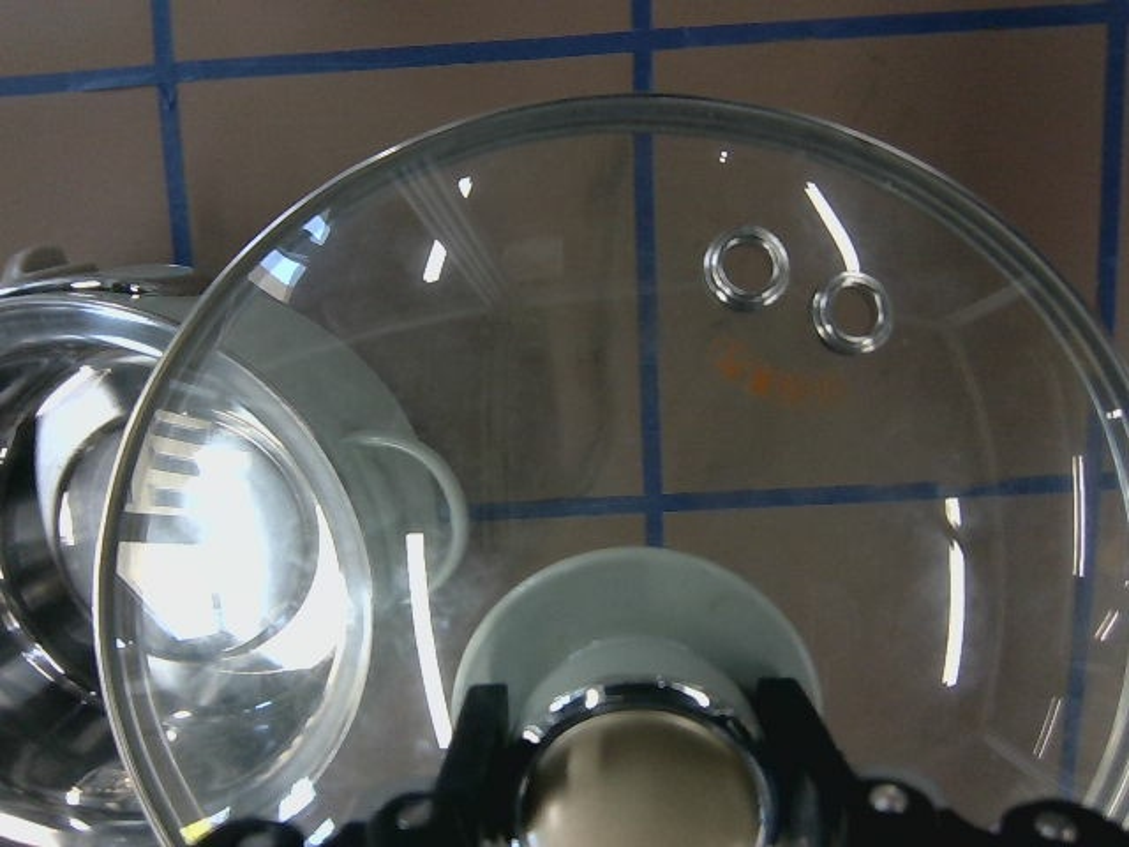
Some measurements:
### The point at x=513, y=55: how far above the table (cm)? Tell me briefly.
It's 0.0 cm up.

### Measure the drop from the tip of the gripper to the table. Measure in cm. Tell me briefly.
I'd estimate 28.0 cm.

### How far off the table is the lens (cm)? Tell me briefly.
It's 42.9 cm up.

